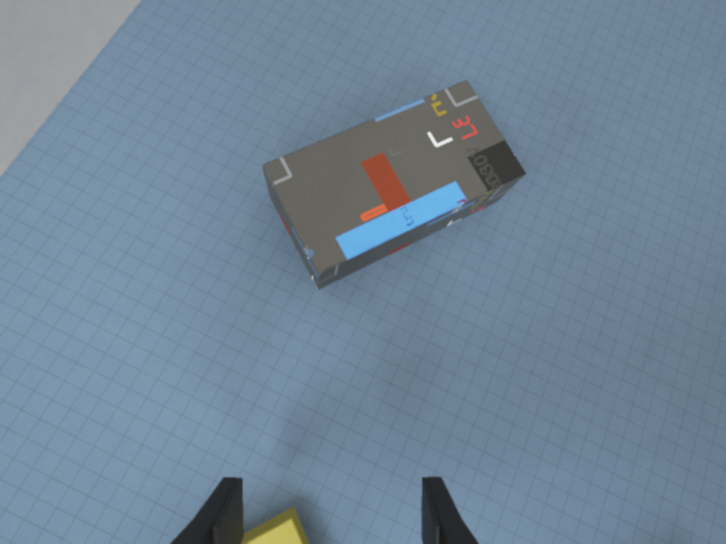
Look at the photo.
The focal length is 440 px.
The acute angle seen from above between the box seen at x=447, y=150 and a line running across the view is 28 degrees.
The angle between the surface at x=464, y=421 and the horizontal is 0 degrees.
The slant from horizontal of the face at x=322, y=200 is 0 degrees.
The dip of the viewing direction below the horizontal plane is 75 degrees.
